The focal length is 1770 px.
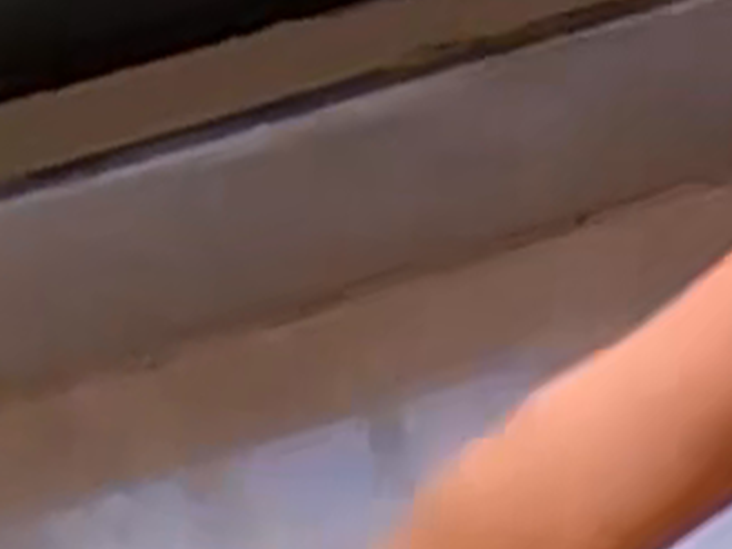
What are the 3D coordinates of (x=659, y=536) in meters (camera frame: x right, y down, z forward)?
(0.067, 0.060, 0.401)

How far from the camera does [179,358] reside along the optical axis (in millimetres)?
722

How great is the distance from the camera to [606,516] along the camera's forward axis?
39.8 cm

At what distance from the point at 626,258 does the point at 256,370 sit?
159 millimetres

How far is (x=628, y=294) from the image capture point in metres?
0.744

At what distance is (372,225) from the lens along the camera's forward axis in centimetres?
67.9

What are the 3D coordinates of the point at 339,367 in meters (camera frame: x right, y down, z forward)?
(-0.011, 0.039, 0.738)

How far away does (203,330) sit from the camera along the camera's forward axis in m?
0.711

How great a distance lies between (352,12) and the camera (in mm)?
637

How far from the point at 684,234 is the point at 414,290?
4.58 inches

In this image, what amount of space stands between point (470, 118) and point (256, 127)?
7.7 centimetres

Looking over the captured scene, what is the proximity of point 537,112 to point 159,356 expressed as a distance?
18.7 cm

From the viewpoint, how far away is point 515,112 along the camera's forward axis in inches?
25.19

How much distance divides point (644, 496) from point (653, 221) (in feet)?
1.092

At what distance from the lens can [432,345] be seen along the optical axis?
74.0cm

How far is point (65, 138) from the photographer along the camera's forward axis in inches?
24.60

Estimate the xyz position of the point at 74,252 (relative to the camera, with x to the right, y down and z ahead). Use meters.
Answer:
(-0.104, -0.008, 0.652)
